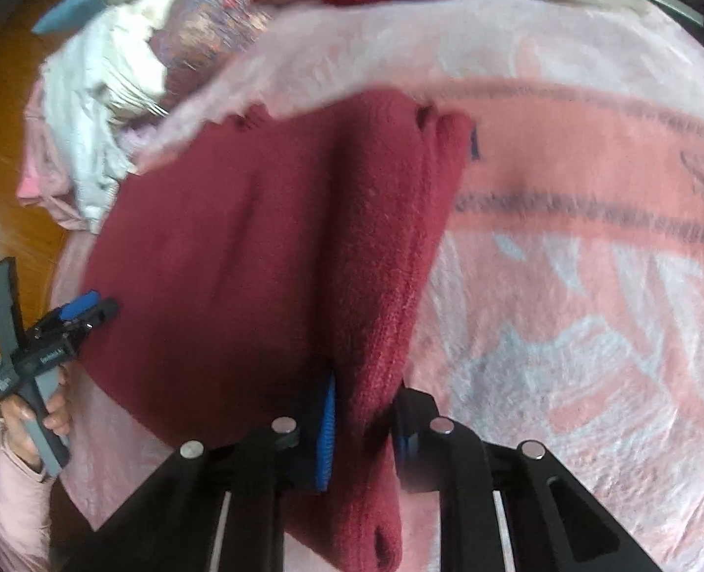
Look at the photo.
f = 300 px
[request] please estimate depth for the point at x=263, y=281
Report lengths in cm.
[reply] 16 cm.
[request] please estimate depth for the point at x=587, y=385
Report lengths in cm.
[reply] 11 cm.
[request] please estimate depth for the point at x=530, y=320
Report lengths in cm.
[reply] 13 cm.
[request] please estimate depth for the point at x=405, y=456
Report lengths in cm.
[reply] 7 cm.
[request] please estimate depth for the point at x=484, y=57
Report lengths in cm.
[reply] 20 cm.
